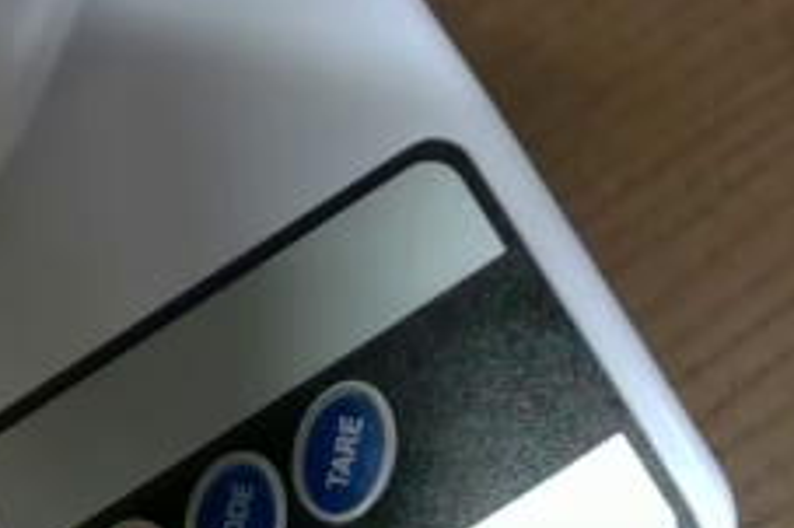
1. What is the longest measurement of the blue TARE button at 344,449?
1.6 centimeters.
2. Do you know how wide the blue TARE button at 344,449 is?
1.1 centimeters.
